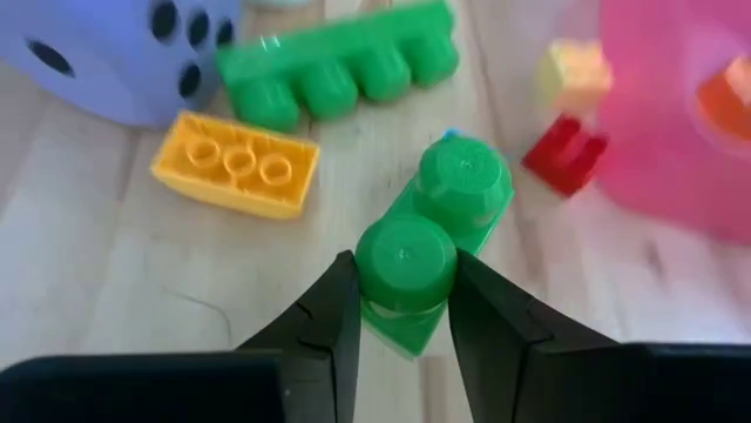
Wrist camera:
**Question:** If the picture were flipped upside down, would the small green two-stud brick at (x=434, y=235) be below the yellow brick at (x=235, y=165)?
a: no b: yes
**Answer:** a: no

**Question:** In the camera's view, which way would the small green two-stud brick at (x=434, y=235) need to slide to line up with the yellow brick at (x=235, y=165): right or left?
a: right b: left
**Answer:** b: left

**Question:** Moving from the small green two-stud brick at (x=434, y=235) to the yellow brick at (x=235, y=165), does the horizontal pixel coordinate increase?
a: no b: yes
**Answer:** a: no

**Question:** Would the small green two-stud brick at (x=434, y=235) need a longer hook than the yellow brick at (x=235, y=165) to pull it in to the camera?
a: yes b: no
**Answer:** b: no

